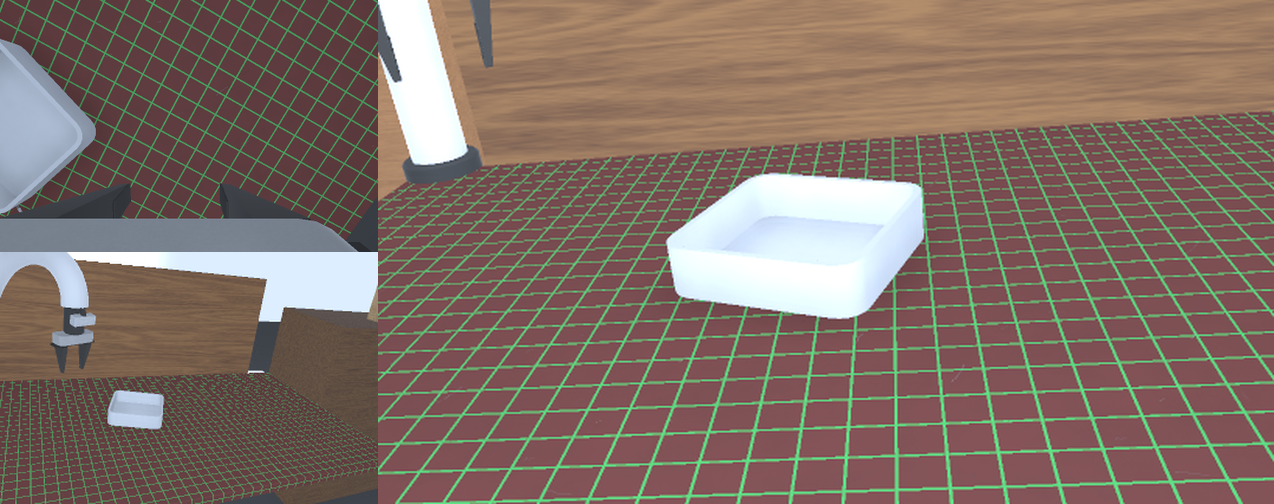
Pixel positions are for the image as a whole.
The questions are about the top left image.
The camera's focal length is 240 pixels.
For alignment with the tray, would you move the gripper left or right? Format: JSON Answer: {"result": "left"}
What forward advance puts the fingertips level with the tray? Give it in centimeters. Format: JSON Answer: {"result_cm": 19.6}
